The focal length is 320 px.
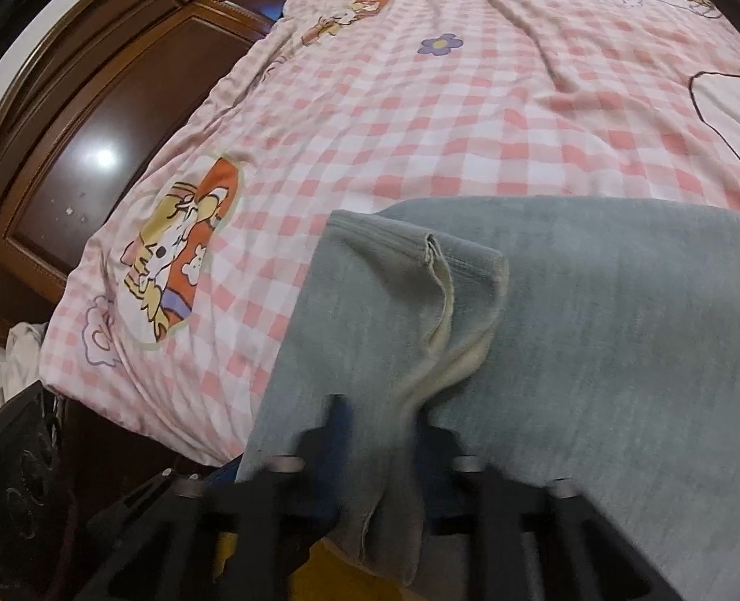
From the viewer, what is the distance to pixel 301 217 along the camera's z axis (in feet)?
0.711

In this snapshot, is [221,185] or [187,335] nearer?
[187,335]

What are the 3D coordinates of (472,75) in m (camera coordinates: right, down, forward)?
(0.086, -0.197, 0.216)

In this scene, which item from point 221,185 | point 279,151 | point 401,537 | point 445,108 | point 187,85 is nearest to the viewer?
point 401,537

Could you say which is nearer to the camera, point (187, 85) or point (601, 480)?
point (601, 480)

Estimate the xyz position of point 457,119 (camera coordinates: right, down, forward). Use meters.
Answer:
(0.060, -0.128, 0.193)

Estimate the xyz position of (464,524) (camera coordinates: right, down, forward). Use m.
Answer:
(0.023, 0.056, 0.063)

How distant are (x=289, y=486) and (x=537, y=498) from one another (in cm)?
6.7

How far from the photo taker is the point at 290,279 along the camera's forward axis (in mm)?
195

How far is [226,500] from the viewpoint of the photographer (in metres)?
0.068

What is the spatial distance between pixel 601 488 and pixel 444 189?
0.161 meters

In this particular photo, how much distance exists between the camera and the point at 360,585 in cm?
14.7

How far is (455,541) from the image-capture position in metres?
0.086

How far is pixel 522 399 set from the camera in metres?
0.097

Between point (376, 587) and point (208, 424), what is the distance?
0.169 meters

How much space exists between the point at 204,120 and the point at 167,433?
498 mm

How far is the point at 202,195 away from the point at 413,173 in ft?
0.942

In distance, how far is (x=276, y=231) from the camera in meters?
0.224

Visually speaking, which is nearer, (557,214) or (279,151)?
(557,214)

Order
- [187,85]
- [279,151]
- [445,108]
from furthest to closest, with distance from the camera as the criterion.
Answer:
[187,85], [279,151], [445,108]

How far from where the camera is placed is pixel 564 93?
0.532ft

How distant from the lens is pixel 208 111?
45.5 centimetres

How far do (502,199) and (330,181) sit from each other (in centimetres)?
13.6
